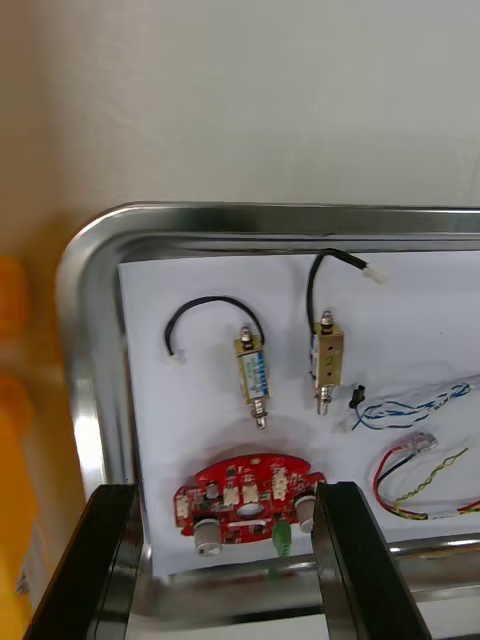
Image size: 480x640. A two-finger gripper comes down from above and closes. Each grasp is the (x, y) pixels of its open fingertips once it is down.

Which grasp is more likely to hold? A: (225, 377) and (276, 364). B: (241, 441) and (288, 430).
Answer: A

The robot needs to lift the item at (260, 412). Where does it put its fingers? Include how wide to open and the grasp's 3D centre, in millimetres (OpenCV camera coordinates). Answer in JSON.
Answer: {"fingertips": [[215, 373], [285, 349]], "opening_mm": 38, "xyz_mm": [10, 26, 203]}

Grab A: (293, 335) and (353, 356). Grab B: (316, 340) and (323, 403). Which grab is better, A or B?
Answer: A

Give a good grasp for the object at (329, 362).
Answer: [[289, 370], [352, 362]]

